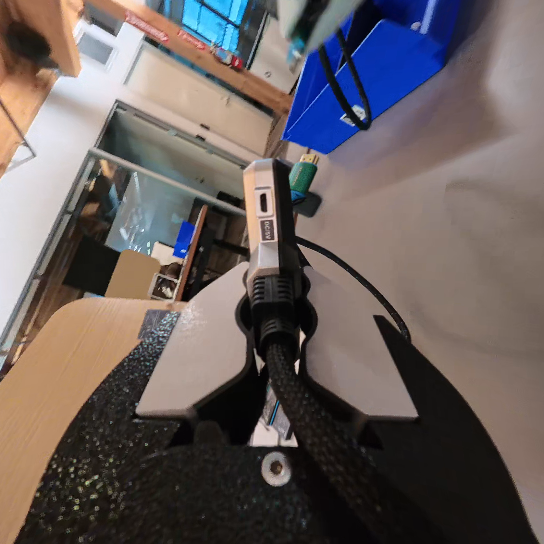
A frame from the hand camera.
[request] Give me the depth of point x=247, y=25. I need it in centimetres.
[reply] Roughly 441.1 centimetres.
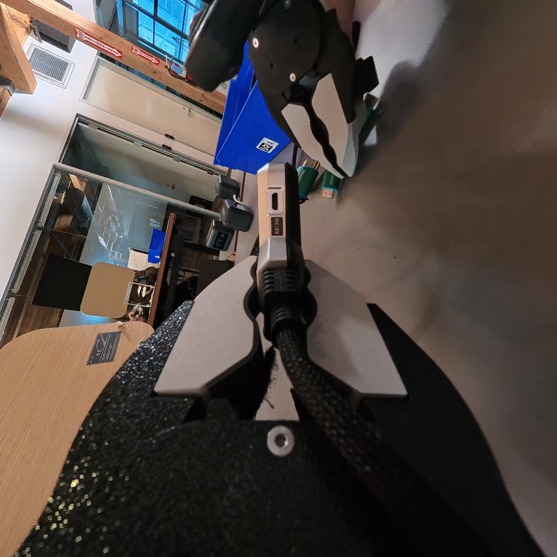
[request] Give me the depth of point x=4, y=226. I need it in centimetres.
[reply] Roughly 293.8 centimetres.
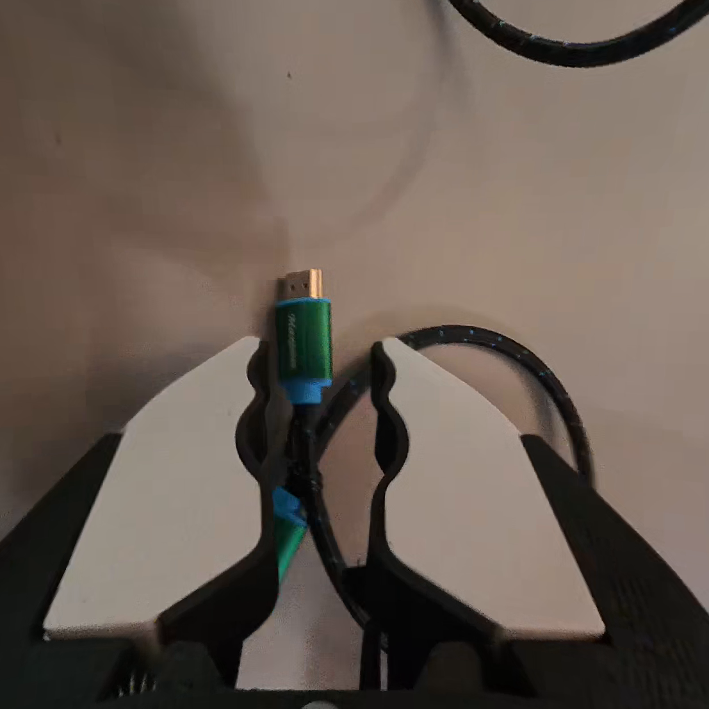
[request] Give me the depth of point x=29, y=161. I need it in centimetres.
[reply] Roughly 13.7 centimetres.
